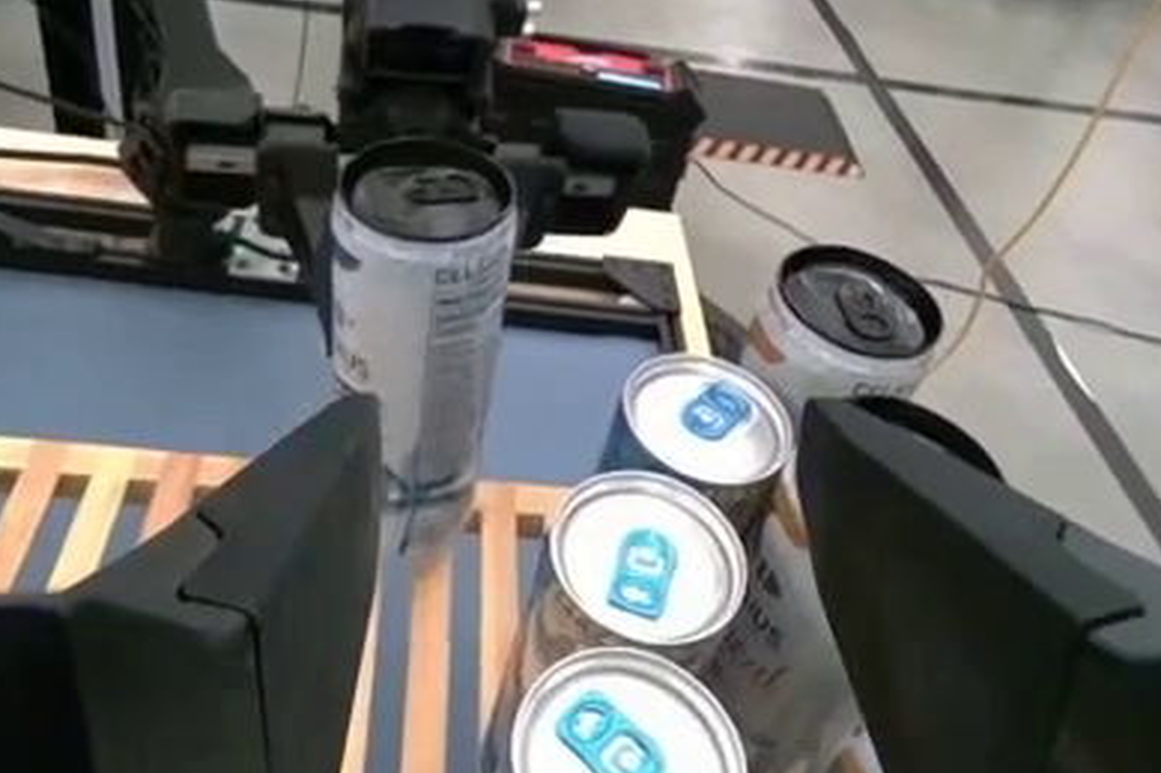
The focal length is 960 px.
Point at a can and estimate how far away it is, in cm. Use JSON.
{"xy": [425, 222], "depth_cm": 29.6}
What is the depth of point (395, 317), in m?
0.30
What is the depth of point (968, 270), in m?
2.42
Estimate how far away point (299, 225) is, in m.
0.38
